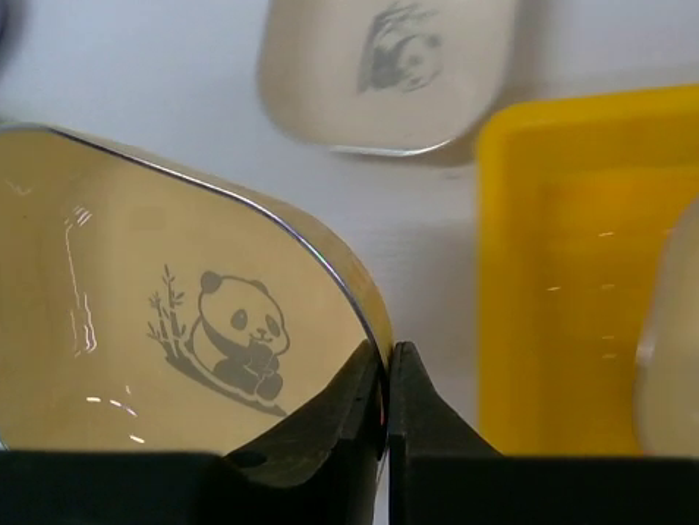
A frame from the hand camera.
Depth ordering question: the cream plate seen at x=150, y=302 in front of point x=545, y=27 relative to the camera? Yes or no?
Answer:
yes
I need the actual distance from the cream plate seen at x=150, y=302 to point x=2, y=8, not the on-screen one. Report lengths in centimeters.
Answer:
41.5 centimeters
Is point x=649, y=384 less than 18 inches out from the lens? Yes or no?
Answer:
yes
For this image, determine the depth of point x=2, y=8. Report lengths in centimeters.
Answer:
48.8 centimeters
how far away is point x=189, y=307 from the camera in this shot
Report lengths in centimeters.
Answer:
19.4 centimeters
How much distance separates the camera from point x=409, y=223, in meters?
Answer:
0.313 meters
